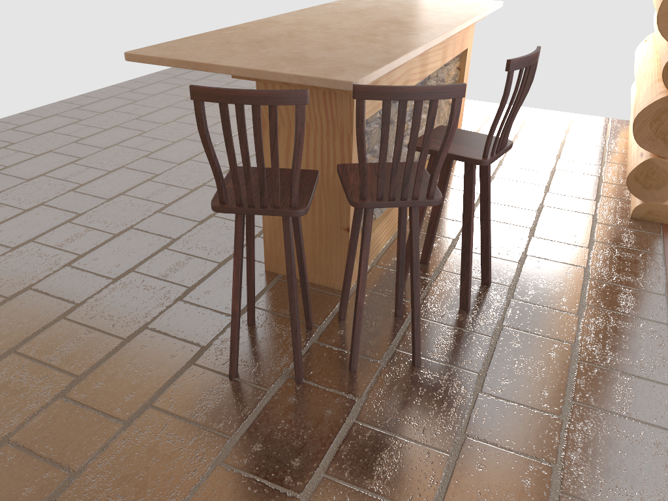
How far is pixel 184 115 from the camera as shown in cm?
611

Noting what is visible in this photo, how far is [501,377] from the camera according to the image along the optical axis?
105 inches

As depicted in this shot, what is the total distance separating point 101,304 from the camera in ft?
10.2

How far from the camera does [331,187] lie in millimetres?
2992

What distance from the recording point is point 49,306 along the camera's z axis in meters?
3.09

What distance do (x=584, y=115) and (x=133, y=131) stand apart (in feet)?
15.7

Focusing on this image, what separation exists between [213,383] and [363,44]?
6.09 feet

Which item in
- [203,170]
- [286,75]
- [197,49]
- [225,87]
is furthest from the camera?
[225,87]

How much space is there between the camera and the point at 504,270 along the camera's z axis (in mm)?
3492

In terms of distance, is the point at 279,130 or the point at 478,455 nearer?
the point at 478,455

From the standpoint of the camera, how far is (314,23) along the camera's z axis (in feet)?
11.9

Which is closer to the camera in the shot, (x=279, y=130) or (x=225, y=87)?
(x=279, y=130)

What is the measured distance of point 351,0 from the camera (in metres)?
4.71

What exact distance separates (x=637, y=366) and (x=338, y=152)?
5.78 ft

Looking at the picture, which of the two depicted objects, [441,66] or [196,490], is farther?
[441,66]

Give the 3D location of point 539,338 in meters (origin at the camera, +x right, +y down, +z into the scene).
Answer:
(1.04, 0.45, 2.92)

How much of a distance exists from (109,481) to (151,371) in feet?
1.98

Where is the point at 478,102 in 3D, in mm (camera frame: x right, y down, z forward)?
(1698, -1744, 6796)

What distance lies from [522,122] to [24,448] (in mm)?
5432

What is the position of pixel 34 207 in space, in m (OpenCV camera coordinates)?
(-2.14, -0.31, 4.13)

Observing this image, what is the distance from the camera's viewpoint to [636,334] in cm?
297

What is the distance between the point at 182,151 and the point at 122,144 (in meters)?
0.61

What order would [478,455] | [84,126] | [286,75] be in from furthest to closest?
[84,126]
[286,75]
[478,455]
